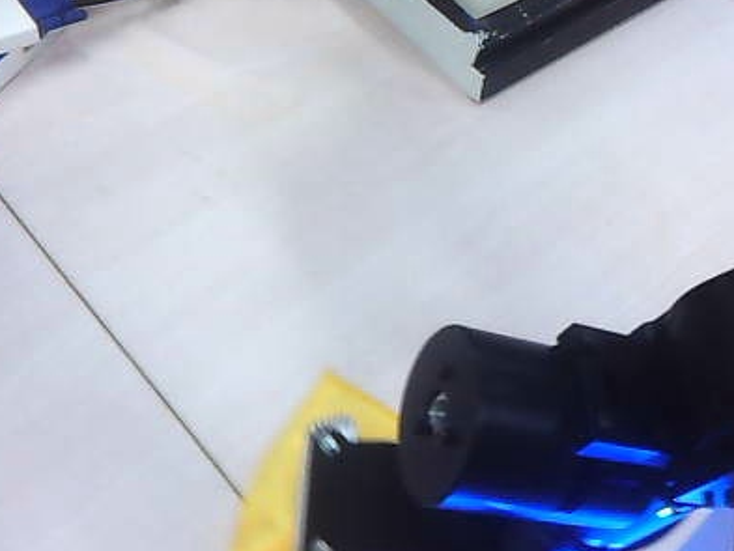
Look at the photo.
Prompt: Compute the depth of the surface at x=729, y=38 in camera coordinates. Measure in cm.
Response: about 73.6 cm

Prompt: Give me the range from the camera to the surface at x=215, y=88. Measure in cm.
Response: about 63.5 cm

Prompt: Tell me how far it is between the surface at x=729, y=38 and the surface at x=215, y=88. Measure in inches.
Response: about 17.9 in

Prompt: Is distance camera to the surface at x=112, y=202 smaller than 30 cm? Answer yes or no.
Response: no

